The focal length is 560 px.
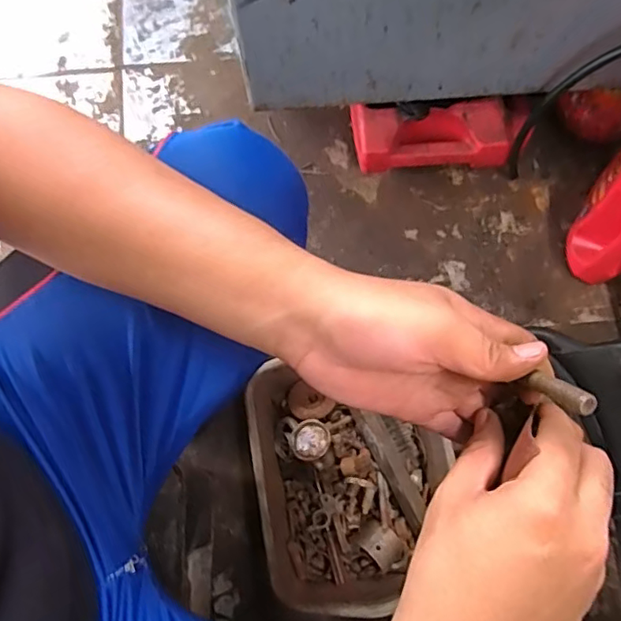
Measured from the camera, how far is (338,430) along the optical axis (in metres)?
0.800

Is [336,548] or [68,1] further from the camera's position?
[68,1]

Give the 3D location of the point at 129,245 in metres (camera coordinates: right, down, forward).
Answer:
(-0.102, -0.036, 0.330)

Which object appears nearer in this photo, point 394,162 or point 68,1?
point 394,162

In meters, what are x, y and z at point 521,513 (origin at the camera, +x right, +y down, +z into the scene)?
(0.097, 0.094, 0.249)

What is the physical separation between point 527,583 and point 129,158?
314 mm

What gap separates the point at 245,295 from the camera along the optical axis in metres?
0.316

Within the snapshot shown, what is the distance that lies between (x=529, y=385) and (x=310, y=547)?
562 millimetres

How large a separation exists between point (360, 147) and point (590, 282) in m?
0.428

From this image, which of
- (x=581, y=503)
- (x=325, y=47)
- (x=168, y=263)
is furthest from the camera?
(x=325, y=47)

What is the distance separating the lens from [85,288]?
15.76 inches

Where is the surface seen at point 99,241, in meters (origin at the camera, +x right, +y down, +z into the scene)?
(-0.121, -0.039, 0.334)

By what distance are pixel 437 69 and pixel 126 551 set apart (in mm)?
676

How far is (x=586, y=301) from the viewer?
89.1 centimetres

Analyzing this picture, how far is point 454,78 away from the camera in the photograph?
0.777 metres

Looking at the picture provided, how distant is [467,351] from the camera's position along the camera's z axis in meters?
0.288

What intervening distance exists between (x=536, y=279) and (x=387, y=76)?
0.397 meters

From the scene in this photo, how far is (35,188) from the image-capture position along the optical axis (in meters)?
0.331

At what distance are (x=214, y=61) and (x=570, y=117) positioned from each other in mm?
623

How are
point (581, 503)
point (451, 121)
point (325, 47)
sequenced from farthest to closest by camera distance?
1. point (451, 121)
2. point (325, 47)
3. point (581, 503)

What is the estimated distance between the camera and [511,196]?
959 mm

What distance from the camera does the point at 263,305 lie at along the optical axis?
0.313 meters
